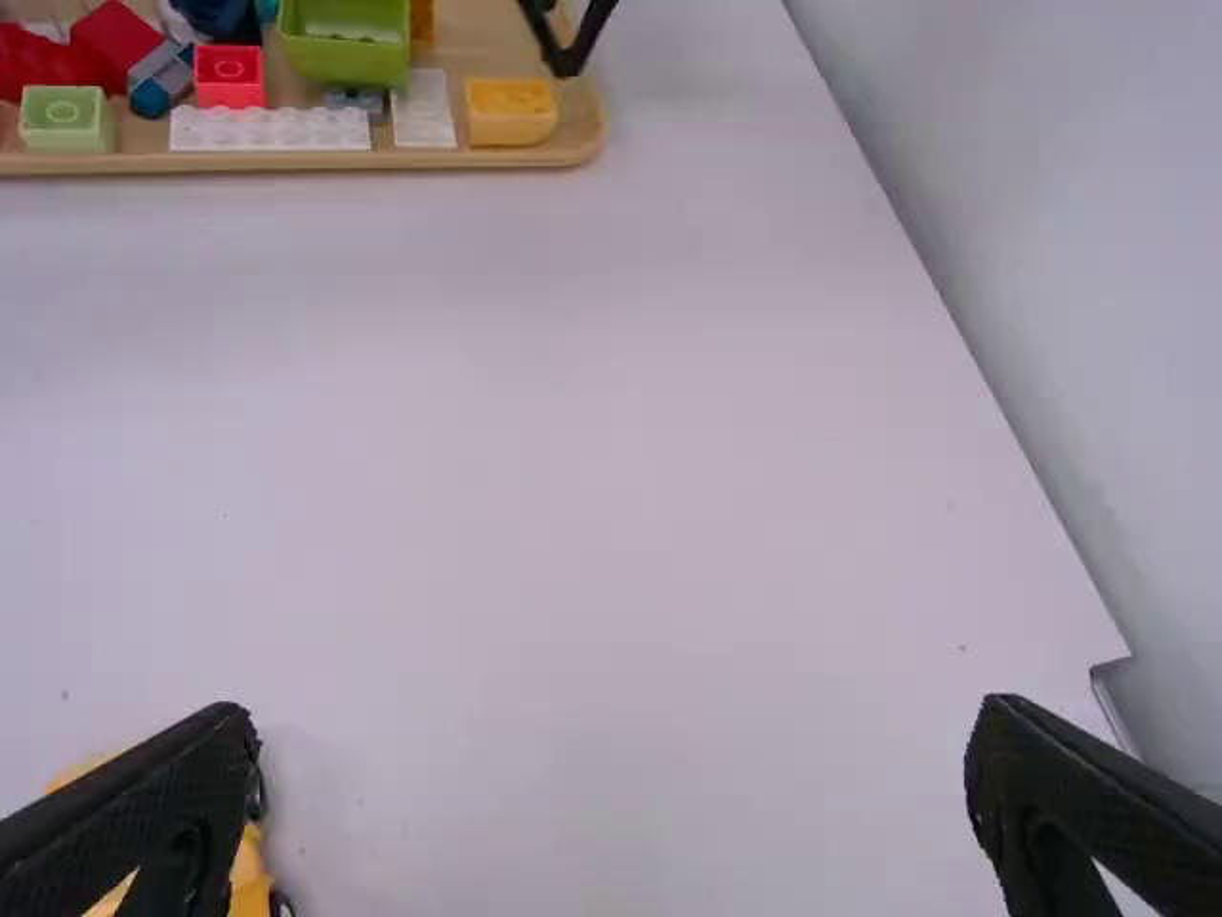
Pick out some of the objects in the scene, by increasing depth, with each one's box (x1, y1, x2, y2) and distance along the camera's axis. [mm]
- light green toy block: [19, 86, 115, 153], 346 mm
- red toy block: [71, 0, 164, 96], 373 mm
- green toy container: [277, 0, 411, 88], 379 mm
- red toy block: [195, 44, 265, 109], 379 mm
- blue toy block: [128, 40, 195, 118], 379 mm
- blue toy block: [325, 88, 388, 126], 406 mm
- yellow toy block: [466, 78, 558, 147], 409 mm
- wooden tray: [0, 0, 603, 176], 468 mm

